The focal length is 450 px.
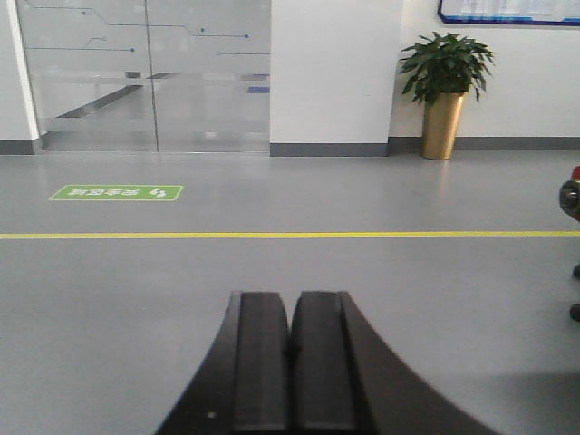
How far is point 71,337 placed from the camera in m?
1.52

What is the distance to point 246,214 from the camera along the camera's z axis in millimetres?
2489

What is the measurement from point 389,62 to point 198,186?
1.73 meters

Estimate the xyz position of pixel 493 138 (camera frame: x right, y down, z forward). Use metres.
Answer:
(1.734, -0.563, 3.844)

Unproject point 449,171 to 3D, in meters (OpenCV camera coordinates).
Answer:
(1.145, -0.231, 3.222)

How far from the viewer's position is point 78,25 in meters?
3.25

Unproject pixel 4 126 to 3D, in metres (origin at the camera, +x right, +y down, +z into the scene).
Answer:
(-2.185, -0.591, 3.412)

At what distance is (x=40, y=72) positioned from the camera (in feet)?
11.02

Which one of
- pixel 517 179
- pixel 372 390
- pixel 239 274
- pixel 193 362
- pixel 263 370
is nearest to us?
pixel 372 390

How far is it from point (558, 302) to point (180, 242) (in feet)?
5.37

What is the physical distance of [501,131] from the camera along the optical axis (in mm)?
3829

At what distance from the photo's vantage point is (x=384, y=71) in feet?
11.24

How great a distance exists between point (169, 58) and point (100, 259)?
6.210 ft

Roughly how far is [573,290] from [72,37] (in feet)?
11.40

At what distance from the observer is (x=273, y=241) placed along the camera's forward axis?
217.8 centimetres

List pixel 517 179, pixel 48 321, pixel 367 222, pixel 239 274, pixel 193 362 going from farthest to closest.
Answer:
pixel 517 179 → pixel 367 222 → pixel 239 274 → pixel 48 321 → pixel 193 362

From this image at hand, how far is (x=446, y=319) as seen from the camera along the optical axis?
1631mm

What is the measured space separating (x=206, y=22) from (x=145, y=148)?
108.3 centimetres

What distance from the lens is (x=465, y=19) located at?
349.9 cm

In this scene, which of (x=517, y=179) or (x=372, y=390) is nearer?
(x=372, y=390)

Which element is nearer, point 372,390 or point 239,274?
point 372,390

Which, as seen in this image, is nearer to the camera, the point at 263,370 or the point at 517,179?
the point at 263,370

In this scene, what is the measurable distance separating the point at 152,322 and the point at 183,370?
0.919 ft
